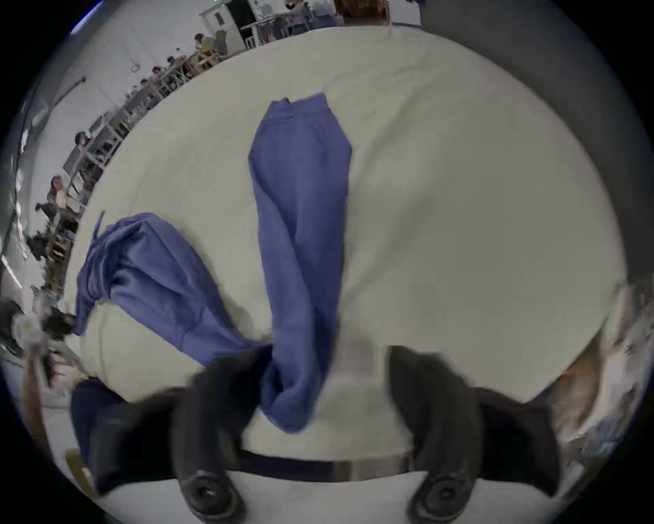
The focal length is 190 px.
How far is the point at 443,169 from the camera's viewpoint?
15.0cm

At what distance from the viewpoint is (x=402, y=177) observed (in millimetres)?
155

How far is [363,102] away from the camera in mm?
192

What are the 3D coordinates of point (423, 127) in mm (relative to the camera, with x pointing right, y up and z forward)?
(109, 152, 167)

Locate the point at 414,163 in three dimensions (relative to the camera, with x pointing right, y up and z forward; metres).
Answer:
(0.083, 0.093, 0.156)

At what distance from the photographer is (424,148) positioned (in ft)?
0.52

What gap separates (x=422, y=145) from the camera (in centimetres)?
16.0

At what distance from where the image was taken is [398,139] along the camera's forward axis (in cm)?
16.6

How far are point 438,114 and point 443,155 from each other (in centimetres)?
8.5

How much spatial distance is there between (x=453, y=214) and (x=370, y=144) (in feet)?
0.34

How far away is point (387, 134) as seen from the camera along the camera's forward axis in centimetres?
17.0

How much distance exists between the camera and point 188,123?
0.29 meters

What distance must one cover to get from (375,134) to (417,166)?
0.06 m

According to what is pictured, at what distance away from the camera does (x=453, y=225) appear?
141mm

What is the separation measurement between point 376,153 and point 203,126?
1.098 feet

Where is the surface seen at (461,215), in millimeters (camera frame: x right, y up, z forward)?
(117, 41, 139)
